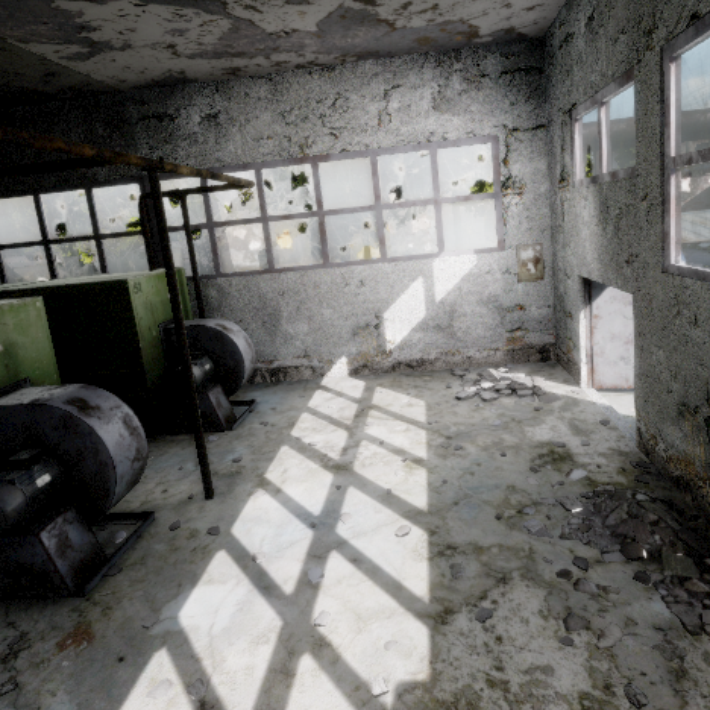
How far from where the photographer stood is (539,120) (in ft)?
31.2

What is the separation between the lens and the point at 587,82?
6.95 meters

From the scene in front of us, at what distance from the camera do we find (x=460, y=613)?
15.0ft

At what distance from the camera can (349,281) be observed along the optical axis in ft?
36.2

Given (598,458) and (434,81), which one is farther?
(434,81)

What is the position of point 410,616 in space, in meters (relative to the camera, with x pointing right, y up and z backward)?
(0.52, -2.32, -4.64)

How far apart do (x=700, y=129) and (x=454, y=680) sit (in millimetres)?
11797

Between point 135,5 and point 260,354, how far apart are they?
721 centimetres

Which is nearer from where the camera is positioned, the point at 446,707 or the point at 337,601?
the point at 446,707

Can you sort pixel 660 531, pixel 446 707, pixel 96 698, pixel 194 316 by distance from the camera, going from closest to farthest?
pixel 446 707 → pixel 96 698 → pixel 660 531 → pixel 194 316

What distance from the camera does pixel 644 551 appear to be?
4810mm

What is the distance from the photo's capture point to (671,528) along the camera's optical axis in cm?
493

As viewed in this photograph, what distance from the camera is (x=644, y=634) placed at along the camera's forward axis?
409cm

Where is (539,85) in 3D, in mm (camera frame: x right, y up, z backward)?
(3845, 5614, -9313)

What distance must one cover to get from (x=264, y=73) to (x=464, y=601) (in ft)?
33.8

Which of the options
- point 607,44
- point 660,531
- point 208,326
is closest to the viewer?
point 660,531

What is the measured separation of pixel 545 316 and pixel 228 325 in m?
6.85

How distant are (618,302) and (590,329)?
27.1 inches

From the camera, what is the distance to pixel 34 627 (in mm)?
5243

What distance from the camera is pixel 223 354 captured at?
31.4 feet

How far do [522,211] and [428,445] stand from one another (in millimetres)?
5649

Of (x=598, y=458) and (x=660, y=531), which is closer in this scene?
(x=660, y=531)

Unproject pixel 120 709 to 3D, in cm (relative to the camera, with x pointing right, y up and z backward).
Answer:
(-180, -272, -424)
